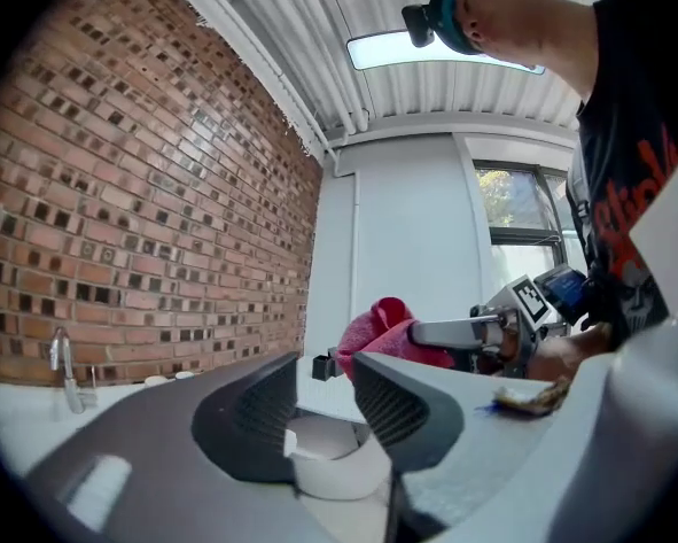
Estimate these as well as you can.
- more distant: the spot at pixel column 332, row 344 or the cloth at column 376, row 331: spot at pixel column 332, row 344
